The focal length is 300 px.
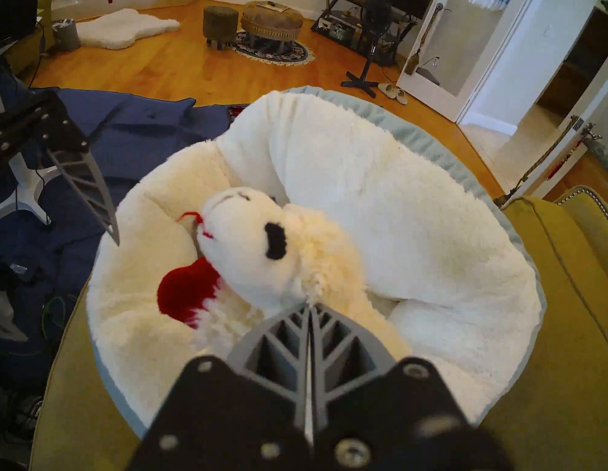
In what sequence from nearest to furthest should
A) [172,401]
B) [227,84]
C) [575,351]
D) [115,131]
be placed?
[172,401], [575,351], [115,131], [227,84]

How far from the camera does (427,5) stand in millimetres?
2939

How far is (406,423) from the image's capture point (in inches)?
2.21

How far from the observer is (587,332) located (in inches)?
15.19

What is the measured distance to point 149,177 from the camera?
375 millimetres

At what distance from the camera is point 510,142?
9.615ft

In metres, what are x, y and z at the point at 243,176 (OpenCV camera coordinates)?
(-0.089, -0.087, 0.431)

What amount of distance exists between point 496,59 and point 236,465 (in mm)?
3319

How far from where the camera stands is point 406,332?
0.34 metres

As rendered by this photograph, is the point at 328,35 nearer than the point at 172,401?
No

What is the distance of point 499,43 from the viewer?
2233mm

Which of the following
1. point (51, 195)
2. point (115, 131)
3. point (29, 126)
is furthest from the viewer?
point (115, 131)

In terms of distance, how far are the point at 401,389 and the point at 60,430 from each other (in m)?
0.49

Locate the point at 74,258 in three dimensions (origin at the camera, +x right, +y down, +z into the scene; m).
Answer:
(-0.944, 0.097, 1.125)

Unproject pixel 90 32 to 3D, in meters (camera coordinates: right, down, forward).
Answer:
(-2.011, -1.895, 2.308)

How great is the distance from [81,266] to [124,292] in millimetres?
1107

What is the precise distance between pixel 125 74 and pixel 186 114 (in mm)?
835

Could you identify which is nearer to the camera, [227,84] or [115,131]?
[115,131]

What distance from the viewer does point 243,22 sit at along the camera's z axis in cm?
271.2

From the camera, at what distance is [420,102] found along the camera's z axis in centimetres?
300.1

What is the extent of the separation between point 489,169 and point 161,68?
2.92 metres

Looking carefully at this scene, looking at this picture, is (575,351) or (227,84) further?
(227,84)

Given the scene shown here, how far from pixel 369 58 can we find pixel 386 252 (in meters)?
2.97
